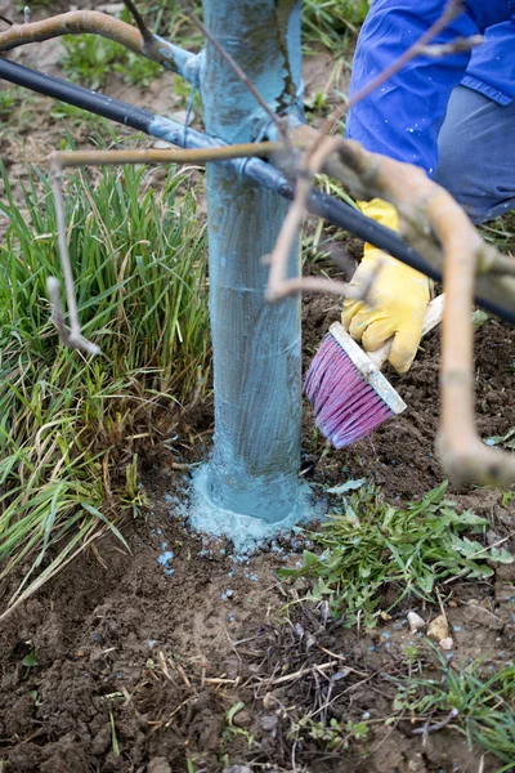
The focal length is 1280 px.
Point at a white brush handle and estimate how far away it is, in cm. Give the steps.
Location: (426, 327)
Edges: (372, 361), (444, 296)
Size in pixels = √((444 - 372)² + (361 - 296)²) = 97 px
Actual size ≈ 10.8 cm
Depth = focal length · actual size / size in pixels = 1280 · 10.8 / 97 = 142.5 cm
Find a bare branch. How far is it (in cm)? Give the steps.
Location: (170, 155)
Edges: (52, 157), (299, 144)
Size in pixels = √((299 - 52)² + (157 - 144)²) = 247 px
Actual size ≈ 19.5 cm
Depth = focal length · actual size / size in pixels = 1280 · 19.5 / 247 = 101.1 cm
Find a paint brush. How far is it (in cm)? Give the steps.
Location: (354, 384)
Edges: (321, 432), (439, 295)
Size in pixels = √((439 - 321)² + (432 - 295)²) = 181 px
Actual size ≈ 18.7 cm
Depth = focal length · actual size / size in pixels = 1280 · 18.7 / 181 = 132.2 cm
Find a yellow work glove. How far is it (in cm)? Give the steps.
Location: (388, 298)
Edges: (377, 199), (399, 372)
Size in pixels = √((399 - 377)² + (372 - 199)²) = 174 px
Actual size ≈ 19.3 cm
Depth = focal length · actual size / size in pixels = 1280 · 19.3 / 174 = 142.0 cm
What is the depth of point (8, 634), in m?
1.271
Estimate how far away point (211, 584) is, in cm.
131.0
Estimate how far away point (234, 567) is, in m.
1.321
